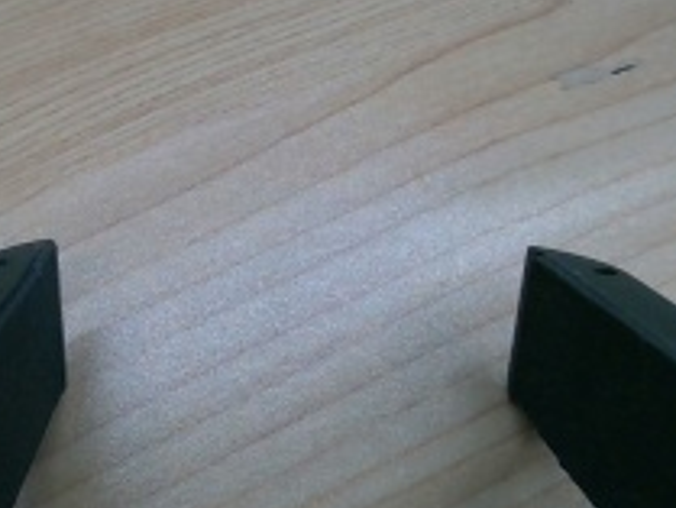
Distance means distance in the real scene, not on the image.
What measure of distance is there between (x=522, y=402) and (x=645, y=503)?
0.04m

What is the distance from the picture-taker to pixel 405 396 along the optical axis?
10.9 centimetres

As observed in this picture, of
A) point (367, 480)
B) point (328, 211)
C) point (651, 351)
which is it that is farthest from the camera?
point (328, 211)

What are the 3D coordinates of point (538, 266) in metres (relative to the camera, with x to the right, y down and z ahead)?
(0.023, 0.002, 0.090)

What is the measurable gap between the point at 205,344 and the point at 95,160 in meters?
0.04

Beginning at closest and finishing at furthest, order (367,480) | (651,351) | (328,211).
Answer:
(651,351) → (367,480) → (328,211)

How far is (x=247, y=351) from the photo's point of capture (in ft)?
0.35

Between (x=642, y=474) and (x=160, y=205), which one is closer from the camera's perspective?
(x=642, y=474)

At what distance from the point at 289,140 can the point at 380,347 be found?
4.2cm

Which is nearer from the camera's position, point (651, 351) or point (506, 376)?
point (651, 351)

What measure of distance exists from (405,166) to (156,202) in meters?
0.04

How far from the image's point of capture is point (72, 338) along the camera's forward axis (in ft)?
0.34

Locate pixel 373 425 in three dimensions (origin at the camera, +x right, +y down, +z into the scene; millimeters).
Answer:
(5, 25, 106)

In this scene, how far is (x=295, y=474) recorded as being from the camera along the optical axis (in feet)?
0.33

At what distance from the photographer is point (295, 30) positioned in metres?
0.14

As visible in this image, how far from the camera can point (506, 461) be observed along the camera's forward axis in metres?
0.11

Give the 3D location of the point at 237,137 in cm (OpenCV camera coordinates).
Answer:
(-1.9, -2.1, 12.8)

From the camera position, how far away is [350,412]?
0.349 ft

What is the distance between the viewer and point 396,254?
4.76 inches

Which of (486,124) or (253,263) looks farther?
(486,124)

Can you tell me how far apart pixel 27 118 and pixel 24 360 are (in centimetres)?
6.6

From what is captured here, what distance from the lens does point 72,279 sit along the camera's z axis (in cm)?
10.9
